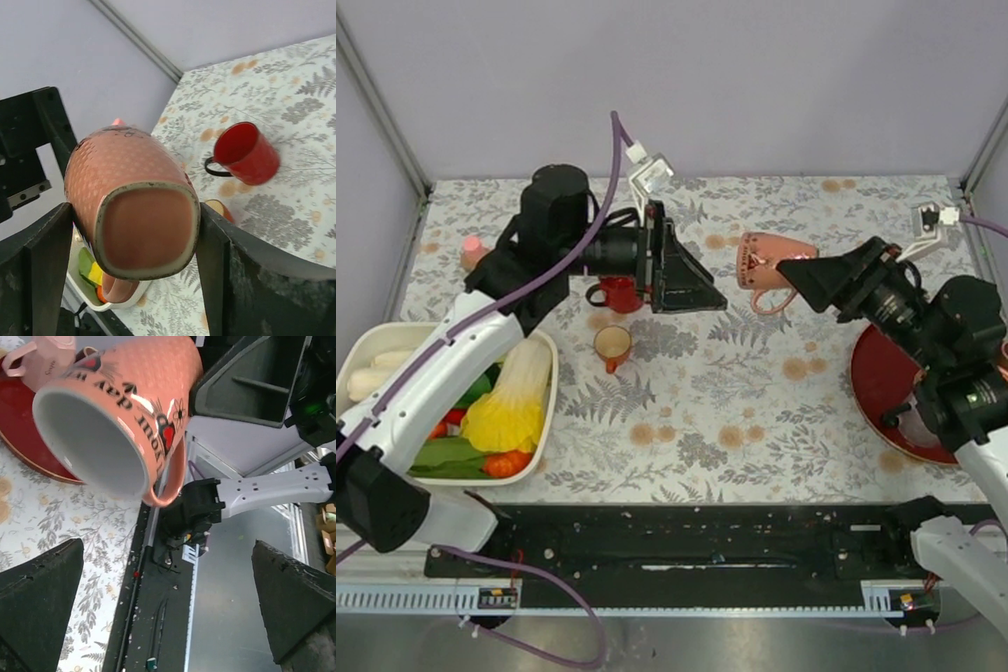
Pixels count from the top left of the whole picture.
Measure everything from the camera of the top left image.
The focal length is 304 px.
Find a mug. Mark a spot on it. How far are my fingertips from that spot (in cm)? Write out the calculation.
Where the fingertips would meet: at (133, 209), depth ≈ 14.9 cm
Mug: at (132, 203), depth ≈ 11.2 cm
Forward = object depth − fingertip depth = 11.2 − 14.9 = -3.7 cm
Right of the fingertips ≈ 0.0 cm
Down from the fingertips ≈ -0.7 cm
Total distance = √(forward² + right² + down²) = √((-3.7)² + 0.0² + (-0.7)²) = 3.8 cm
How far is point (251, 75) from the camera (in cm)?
72.3
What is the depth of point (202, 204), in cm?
13.6
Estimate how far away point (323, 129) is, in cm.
50.6
